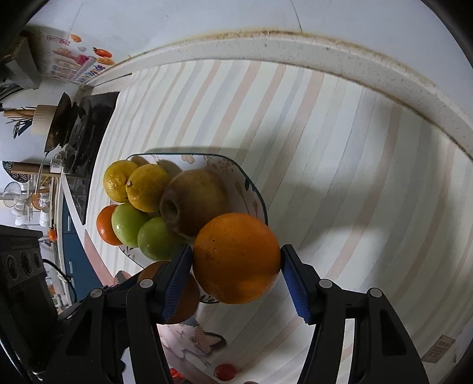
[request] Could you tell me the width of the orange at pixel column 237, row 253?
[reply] About 2.2 in, judging by the image.
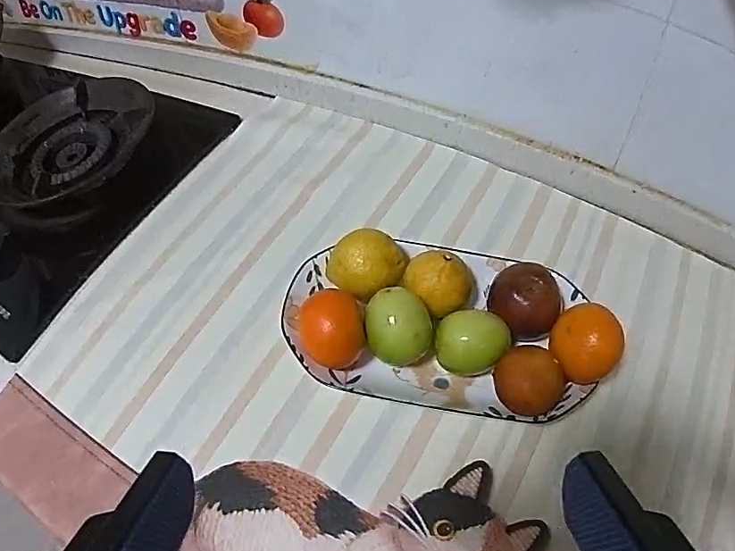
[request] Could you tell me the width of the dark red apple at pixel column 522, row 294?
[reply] About 2.5 in, judging by the image.
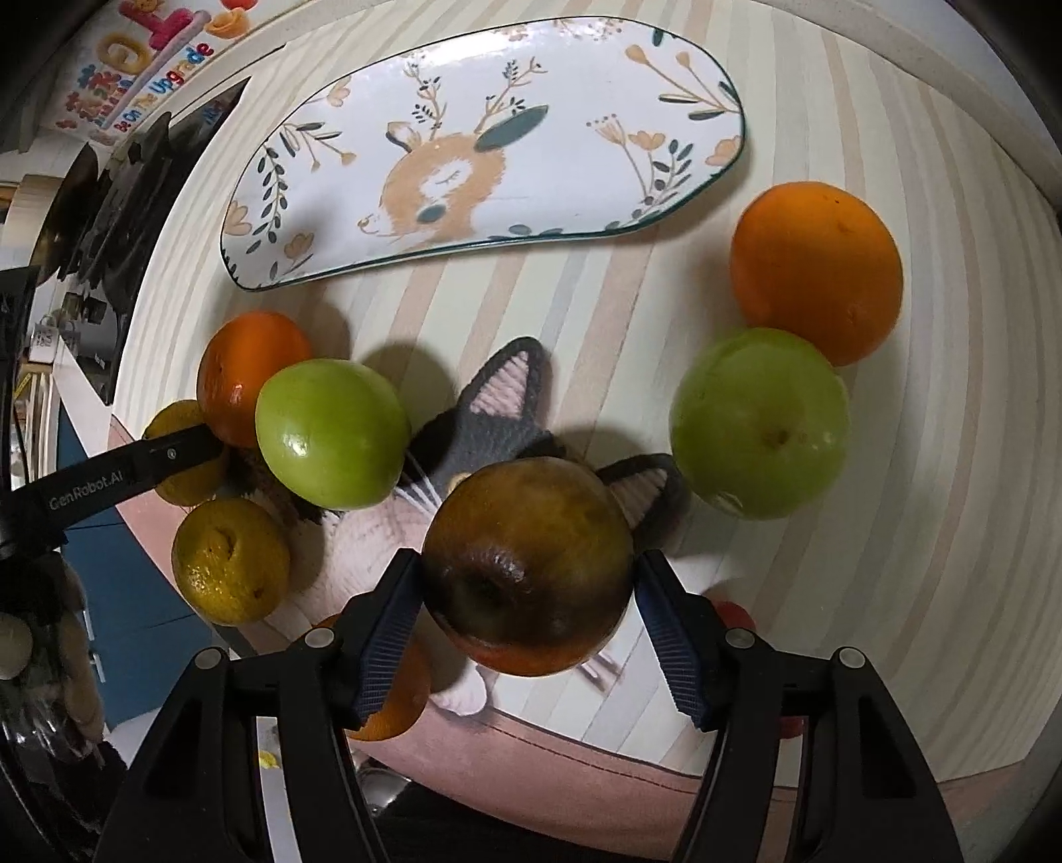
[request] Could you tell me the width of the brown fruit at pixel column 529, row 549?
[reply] About 2.1 in, judging by the image.
